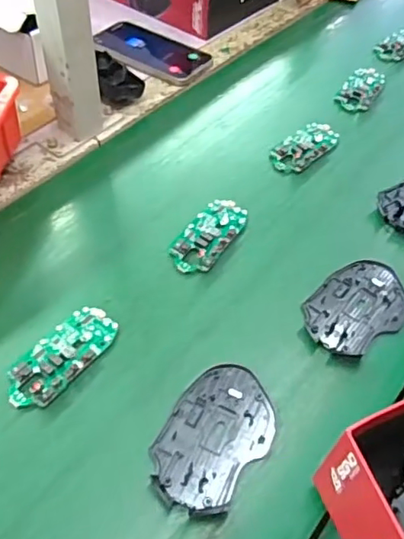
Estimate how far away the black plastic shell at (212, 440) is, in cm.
40.9
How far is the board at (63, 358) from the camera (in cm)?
44.5
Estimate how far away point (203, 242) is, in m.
0.53
